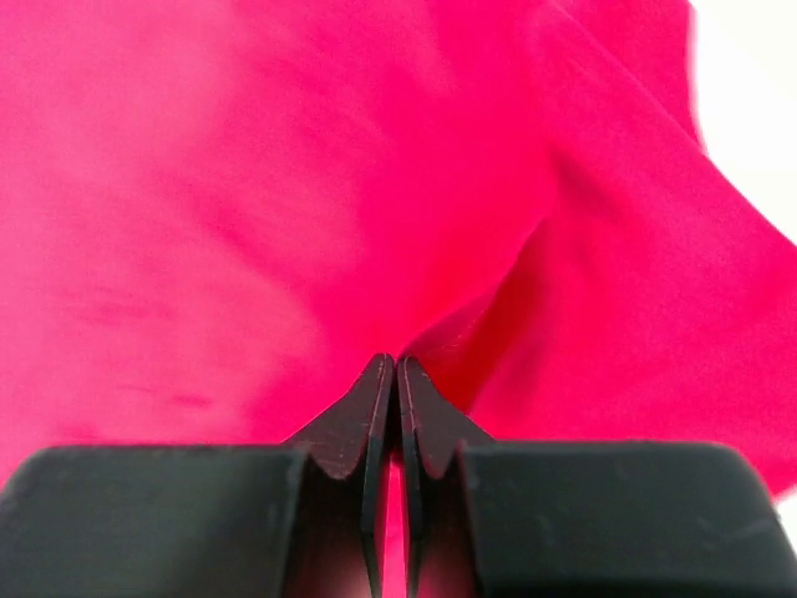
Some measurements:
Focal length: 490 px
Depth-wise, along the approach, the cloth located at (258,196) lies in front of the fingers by 6 centimetres.
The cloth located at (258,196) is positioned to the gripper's left.
